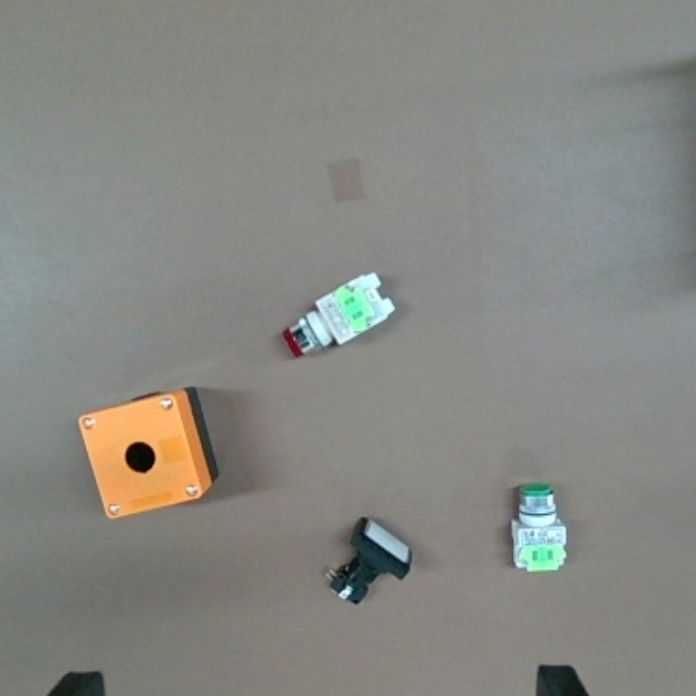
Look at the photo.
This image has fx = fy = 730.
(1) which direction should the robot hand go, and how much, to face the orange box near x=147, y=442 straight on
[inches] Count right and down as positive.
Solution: [-5.8, -0.3]
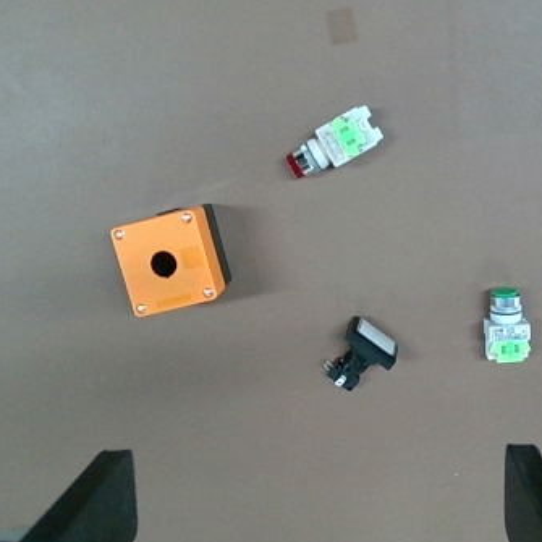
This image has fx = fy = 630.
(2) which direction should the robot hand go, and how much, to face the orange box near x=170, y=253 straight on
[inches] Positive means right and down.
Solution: [-5.8, -0.3]
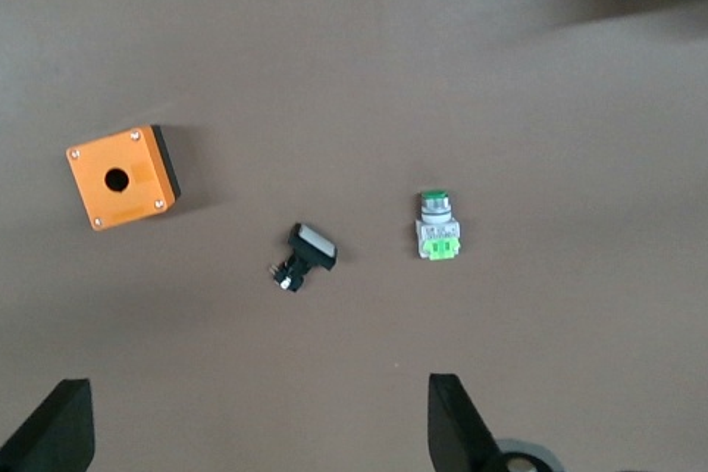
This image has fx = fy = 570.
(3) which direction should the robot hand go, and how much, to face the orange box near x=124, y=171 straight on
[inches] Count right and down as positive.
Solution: [-5.7, -1.4]
